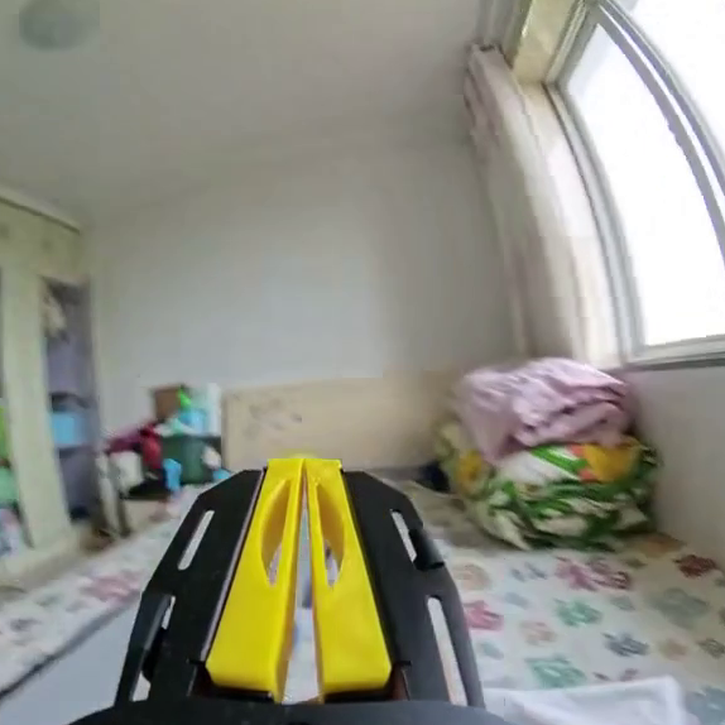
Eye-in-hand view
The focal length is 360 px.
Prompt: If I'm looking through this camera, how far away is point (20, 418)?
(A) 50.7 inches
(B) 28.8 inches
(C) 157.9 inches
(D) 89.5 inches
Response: D

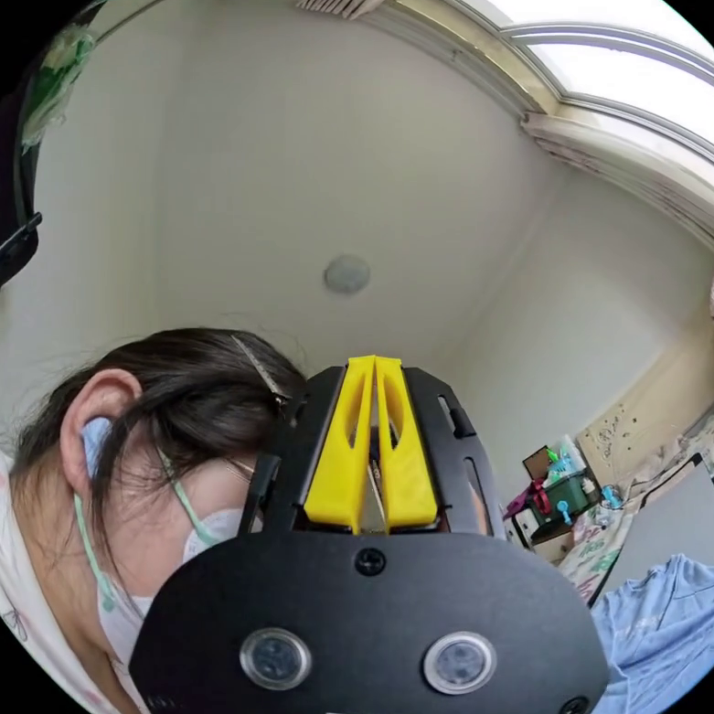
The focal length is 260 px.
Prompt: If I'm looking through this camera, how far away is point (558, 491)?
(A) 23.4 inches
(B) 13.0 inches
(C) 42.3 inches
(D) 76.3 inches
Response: D

